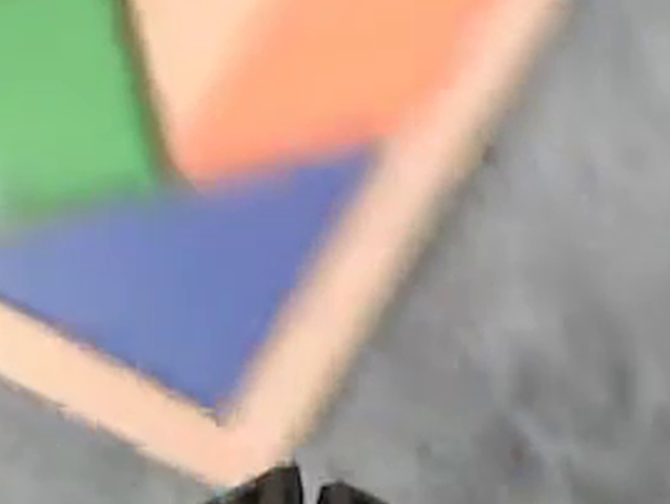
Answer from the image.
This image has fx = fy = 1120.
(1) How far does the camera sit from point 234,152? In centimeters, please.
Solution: 16.3 cm
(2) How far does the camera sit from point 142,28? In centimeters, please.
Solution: 16.1 cm
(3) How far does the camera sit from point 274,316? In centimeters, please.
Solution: 16.6 cm
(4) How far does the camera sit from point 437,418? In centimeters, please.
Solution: 17.6 cm
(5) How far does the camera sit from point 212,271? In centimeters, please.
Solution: 16.4 cm
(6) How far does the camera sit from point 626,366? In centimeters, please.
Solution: 17.8 cm
